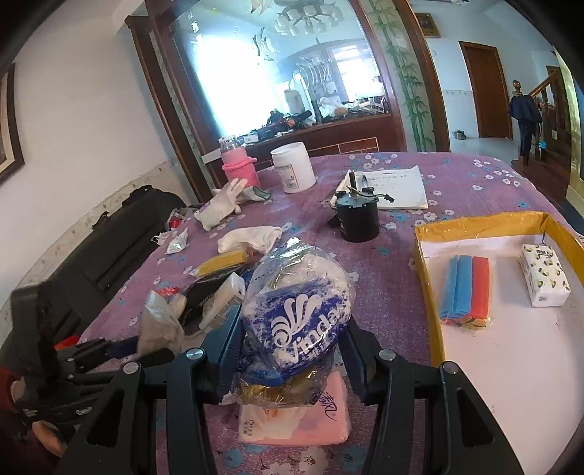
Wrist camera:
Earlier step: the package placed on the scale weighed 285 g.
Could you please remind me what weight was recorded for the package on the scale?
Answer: 285 g
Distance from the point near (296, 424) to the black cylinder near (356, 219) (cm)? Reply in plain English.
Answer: In the real scene, the black cylinder near (356, 219) and the point near (296, 424) are separated by 24.4 cm, point to point.
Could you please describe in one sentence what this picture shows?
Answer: A black gripper holds a shiny blue and white package above a speckled table cluttered with assorted packets and containers, beside a yellow-rimmed box with a few items in it.
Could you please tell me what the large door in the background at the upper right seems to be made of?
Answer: Wood
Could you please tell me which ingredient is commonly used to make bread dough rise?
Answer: Yeast
